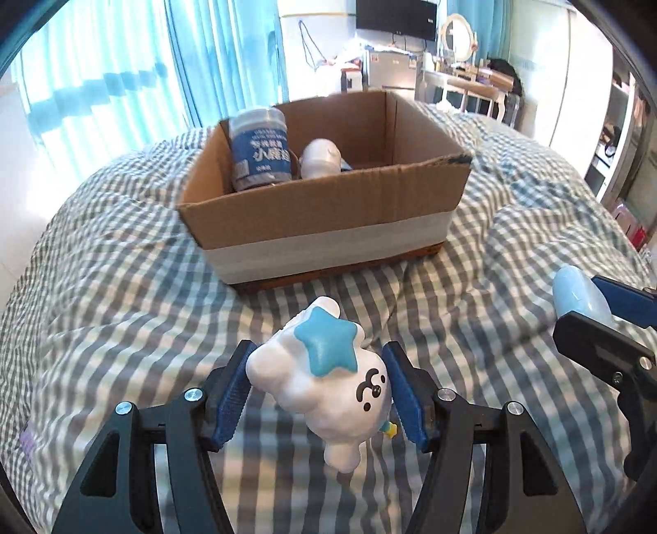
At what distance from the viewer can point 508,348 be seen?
0.515 ft

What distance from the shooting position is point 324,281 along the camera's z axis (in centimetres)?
23.5

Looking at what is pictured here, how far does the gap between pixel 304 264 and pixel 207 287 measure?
0.10 meters

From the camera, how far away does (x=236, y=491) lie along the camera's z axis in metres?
0.09

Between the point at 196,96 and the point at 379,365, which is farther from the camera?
the point at 196,96

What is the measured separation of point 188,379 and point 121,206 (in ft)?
0.86

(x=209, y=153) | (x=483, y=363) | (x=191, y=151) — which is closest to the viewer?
(x=483, y=363)

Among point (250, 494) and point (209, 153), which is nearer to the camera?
point (250, 494)

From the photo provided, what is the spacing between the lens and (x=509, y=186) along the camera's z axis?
11.23 inches

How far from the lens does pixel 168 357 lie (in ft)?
0.47

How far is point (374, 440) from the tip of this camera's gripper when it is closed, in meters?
0.09

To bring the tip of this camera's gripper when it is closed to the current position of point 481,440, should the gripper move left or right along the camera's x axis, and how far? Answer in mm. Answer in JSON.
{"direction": "right", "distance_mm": 50}

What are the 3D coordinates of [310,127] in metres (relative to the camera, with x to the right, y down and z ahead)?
(-0.010, -0.195, 0.276)

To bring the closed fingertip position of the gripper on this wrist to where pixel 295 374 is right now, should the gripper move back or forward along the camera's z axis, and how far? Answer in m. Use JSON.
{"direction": "back", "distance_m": 0.050}

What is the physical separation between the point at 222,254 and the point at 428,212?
0.536ft

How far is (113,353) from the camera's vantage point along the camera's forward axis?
12.5 centimetres

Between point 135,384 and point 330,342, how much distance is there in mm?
127

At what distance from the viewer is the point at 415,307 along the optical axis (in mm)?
209

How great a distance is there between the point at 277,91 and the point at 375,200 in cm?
226.0

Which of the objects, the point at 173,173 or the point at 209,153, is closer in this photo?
the point at 209,153

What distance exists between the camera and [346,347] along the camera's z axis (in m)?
0.09

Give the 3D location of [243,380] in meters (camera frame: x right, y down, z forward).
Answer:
(-0.028, 0.037, 0.088)

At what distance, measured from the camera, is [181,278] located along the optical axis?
22.1cm

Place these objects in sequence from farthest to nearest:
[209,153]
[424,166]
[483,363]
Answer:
[209,153]
[483,363]
[424,166]

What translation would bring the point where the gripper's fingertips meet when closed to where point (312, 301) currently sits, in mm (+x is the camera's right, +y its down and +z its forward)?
(-5, -17, 97)

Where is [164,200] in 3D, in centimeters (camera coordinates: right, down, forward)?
(-21.6, -11.4, 29.4)

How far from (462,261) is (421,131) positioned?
0.14m
